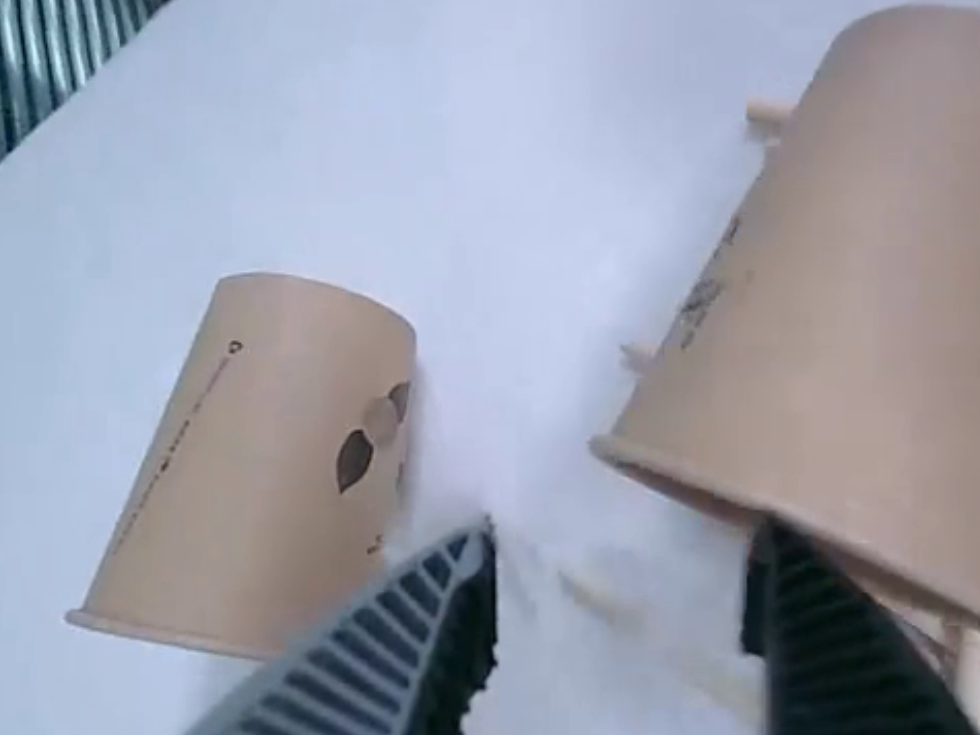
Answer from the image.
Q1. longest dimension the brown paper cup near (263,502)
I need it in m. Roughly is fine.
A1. 0.08 metres or so.

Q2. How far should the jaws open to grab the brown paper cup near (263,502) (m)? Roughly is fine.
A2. I'd say 0.05 metres.

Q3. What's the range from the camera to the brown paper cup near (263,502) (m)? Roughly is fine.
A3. It's 0.20 metres away.

